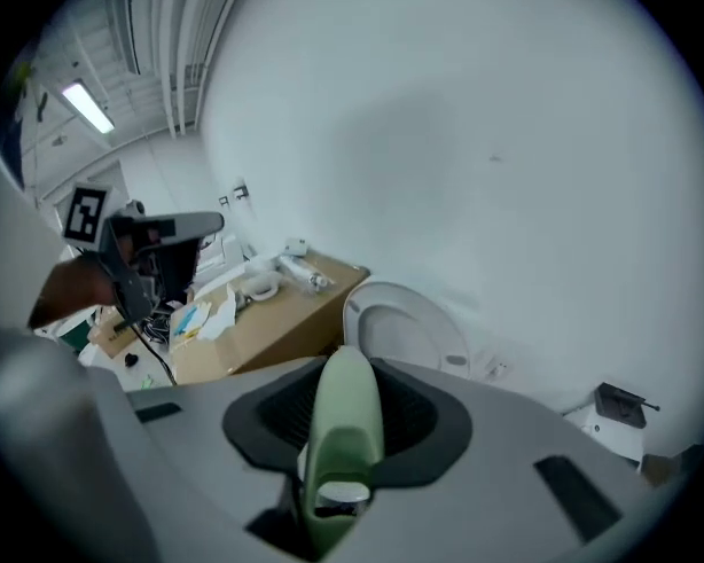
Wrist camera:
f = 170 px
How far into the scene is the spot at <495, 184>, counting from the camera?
0.280 meters
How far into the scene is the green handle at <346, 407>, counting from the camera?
0.079 meters
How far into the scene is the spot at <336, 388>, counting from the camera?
0.090 meters
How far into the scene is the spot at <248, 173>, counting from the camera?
1.085 meters
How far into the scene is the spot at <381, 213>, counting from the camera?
0.534 meters
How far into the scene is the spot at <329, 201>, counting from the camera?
0.666 meters
